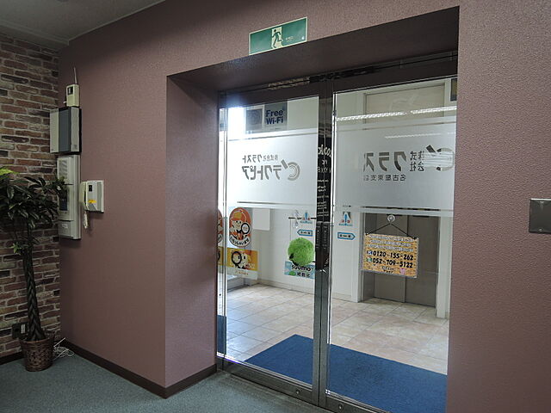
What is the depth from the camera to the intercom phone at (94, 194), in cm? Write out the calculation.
Opposite edges: (92, 180), (92, 212)
True size parallel to the image plane: about 24.8 cm
Size in pixels = 212 - 180 = 32 px
Focal length: about 380 px
Depth = focal length * true size / size in pixels = 380 * 24.8 / 32 = 294.5 cm
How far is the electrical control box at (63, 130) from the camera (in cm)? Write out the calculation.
Opposite edges: (65, 106), (65, 153)
True size parallel to the image plane: about 38.8 cm
Size in pixels = 153 - 106 = 47 px
Depth = focal length * true size / size in pixels = 380 * 38.8 / 47 = 313.7 cm
